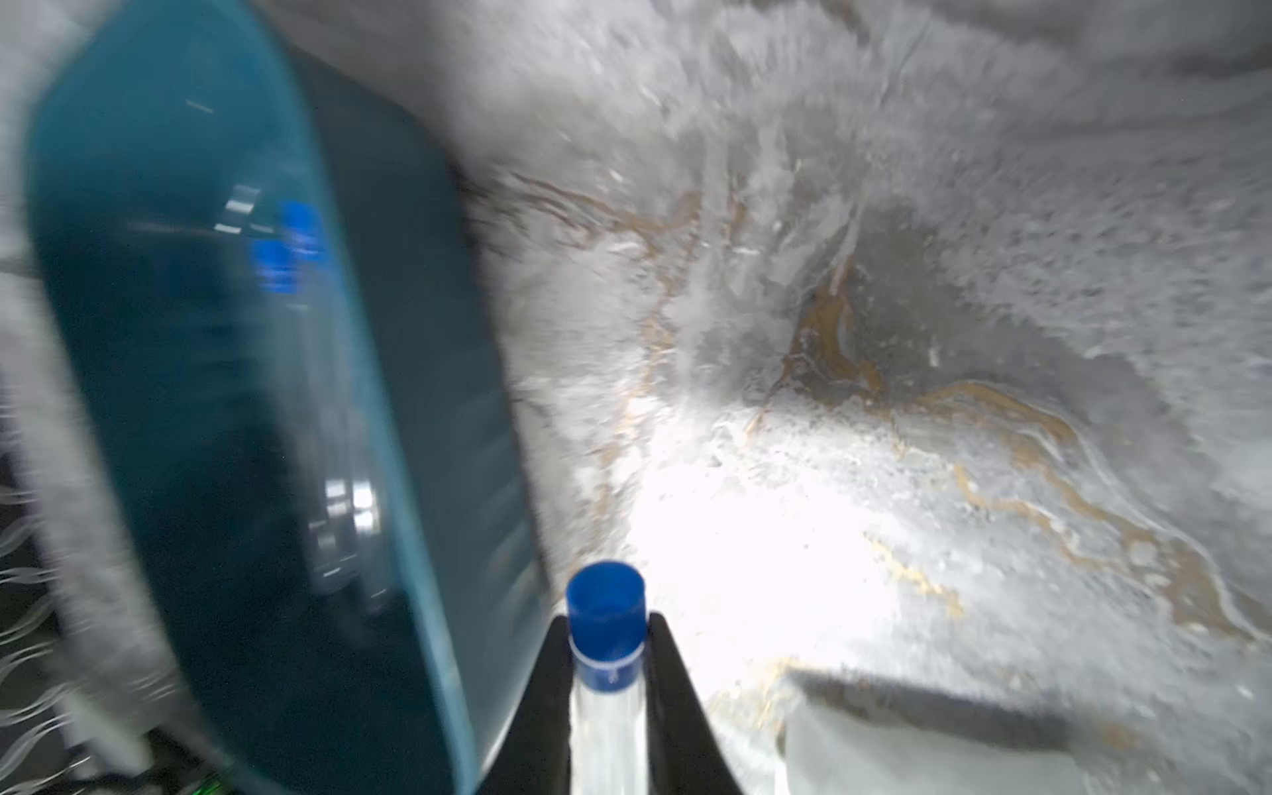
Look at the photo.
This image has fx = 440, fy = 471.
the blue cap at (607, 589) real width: 0.014 m
